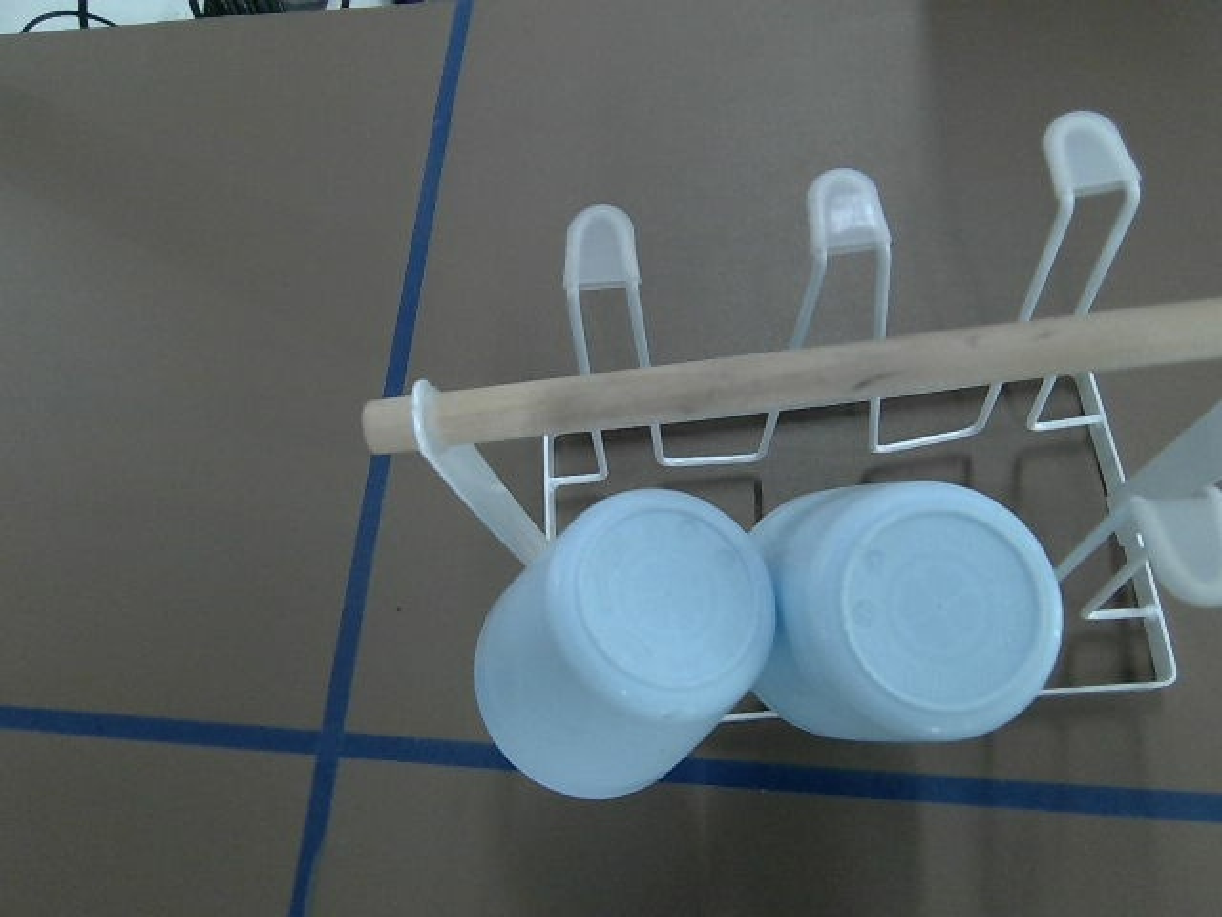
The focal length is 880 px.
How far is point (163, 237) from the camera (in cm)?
47.1
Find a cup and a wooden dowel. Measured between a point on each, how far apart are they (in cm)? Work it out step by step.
Cup: pixel (621, 644), depth: about 19.9 cm
Wooden dowel: pixel (1180, 333), depth: about 19.4 cm
Gap in the image plane: about 14.1 cm
Depth gap = 19.9 - 19.4 = 0.5 cm
Straight-line distance = sqrt(gap in the image plane^2 + depth gap^2) = sqrt(14.1^2 + 0.5^2) = 14.1 cm
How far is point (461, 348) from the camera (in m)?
0.420
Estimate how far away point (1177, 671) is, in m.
0.326
